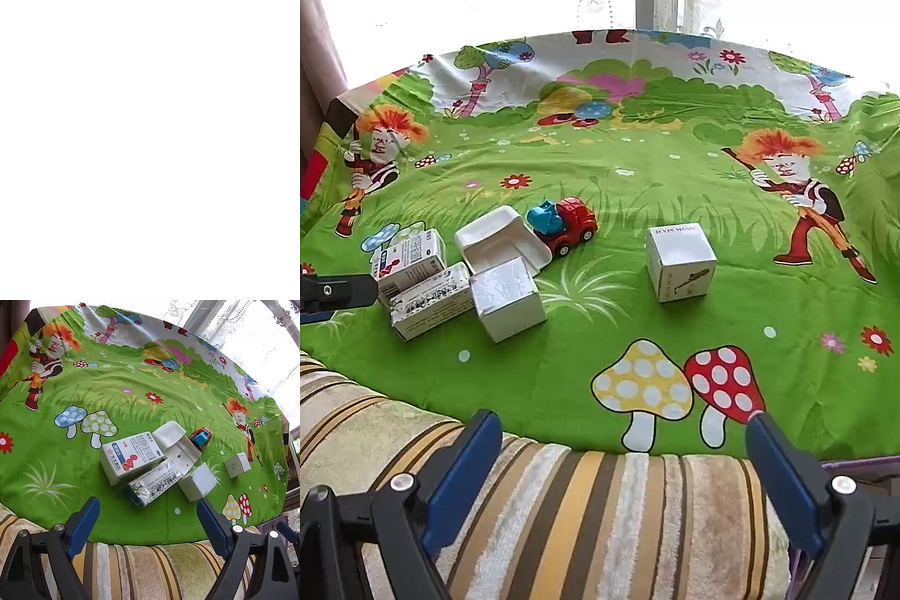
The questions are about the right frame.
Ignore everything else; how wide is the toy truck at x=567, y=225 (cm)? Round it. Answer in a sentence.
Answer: The real width of the toy truck at x=567, y=225 is roughly 5 cm.
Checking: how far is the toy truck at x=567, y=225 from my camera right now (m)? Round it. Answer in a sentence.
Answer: The toy truck at x=567, y=225 appears at a camera distance of 0.28 m.
